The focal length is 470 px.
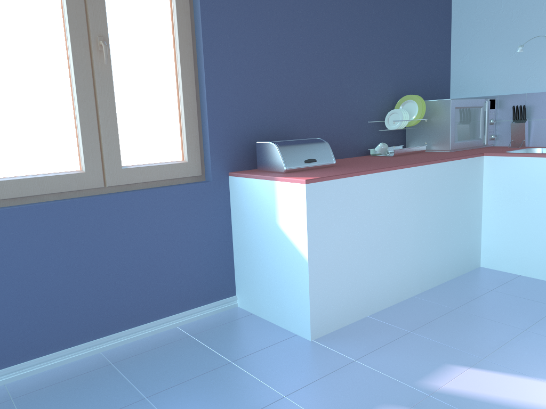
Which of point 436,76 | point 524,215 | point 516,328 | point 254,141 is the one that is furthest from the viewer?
point 436,76

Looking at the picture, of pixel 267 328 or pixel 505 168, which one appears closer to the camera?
pixel 267 328

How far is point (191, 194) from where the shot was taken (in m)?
2.39

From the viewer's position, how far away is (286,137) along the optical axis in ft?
8.99

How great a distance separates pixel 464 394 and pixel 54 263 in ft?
5.59

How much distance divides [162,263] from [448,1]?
9.60ft

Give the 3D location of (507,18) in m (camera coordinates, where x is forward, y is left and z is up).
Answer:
(3.34, -1.66, 1.31)

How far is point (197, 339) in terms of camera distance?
225cm

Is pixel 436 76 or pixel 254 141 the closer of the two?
pixel 254 141

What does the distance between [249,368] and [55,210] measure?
105 cm

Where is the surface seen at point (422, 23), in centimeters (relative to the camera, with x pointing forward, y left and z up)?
(343, -109, 131)

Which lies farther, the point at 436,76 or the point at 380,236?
the point at 436,76

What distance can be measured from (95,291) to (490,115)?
114 inches

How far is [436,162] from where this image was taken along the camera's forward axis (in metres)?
2.67

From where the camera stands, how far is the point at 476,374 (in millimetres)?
1837

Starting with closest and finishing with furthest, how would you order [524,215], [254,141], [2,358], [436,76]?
[2,358]
[254,141]
[524,215]
[436,76]

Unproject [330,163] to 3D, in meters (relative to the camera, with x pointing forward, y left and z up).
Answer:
(2.53, -0.31, 0.22)

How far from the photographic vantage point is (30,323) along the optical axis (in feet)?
6.47

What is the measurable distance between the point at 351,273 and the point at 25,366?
1493 millimetres

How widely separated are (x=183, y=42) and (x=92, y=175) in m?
0.79

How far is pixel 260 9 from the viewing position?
253 centimetres

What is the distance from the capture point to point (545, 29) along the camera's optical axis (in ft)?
10.4

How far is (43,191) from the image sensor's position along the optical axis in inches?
78.4
